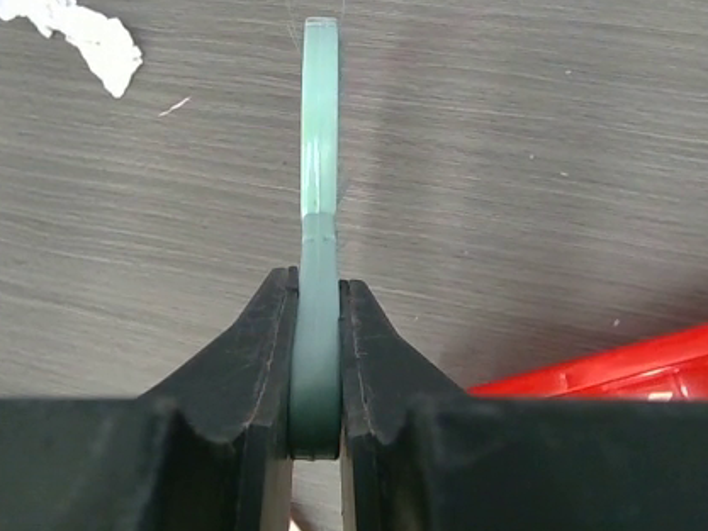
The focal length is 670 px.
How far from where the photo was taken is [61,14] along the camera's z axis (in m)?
0.441

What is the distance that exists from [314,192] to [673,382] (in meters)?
0.295

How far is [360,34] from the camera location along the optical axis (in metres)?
0.423

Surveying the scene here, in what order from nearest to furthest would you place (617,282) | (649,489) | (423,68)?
(649,489)
(617,282)
(423,68)

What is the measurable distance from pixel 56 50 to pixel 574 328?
395mm

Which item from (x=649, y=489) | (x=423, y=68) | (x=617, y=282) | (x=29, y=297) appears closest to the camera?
(x=649, y=489)

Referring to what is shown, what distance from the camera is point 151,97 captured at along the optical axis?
1.451ft

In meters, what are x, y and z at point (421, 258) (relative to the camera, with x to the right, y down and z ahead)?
(0.041, -0.005, 0.405)

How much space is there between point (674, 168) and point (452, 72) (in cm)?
14.2

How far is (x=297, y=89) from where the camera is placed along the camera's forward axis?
0.424 metres

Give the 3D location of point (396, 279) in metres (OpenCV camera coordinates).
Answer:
(0.025, 0.008, 0.406)

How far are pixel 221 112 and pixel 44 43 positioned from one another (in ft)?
0.492

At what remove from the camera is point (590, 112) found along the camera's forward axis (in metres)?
0.397

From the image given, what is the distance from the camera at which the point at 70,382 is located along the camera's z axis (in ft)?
1.420

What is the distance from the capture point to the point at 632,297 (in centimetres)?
38.5

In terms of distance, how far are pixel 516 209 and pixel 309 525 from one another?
222 mm

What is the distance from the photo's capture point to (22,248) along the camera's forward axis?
0.447 metres

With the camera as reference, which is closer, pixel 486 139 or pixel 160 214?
pixel 486 139

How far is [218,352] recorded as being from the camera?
0.098 m

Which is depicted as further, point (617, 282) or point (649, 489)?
point (617, 282)

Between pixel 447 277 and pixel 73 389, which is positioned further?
pixel 73 389

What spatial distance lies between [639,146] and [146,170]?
0.310 m

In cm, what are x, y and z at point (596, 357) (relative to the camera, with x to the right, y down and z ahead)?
(11.1, 4.1, 31.1)
